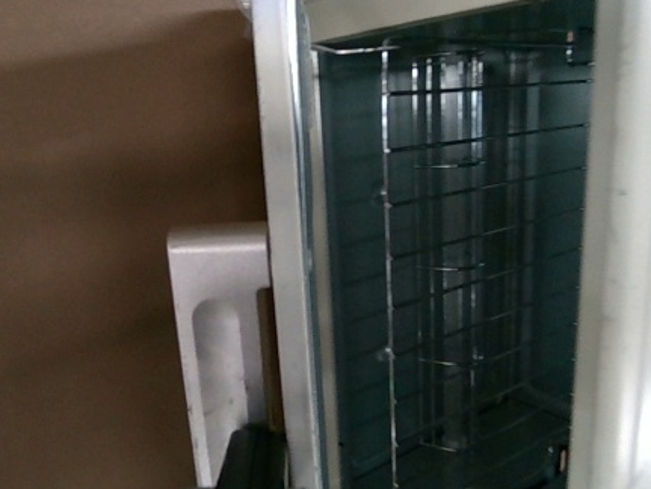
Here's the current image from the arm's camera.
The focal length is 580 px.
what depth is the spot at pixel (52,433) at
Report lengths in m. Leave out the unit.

0.271

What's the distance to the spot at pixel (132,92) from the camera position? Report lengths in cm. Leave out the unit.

27.5

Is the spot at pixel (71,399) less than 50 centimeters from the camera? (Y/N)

Y.

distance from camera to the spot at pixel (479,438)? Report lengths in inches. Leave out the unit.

17.3

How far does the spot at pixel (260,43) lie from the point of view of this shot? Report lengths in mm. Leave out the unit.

122

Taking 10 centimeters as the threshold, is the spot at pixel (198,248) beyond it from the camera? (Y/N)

Y.

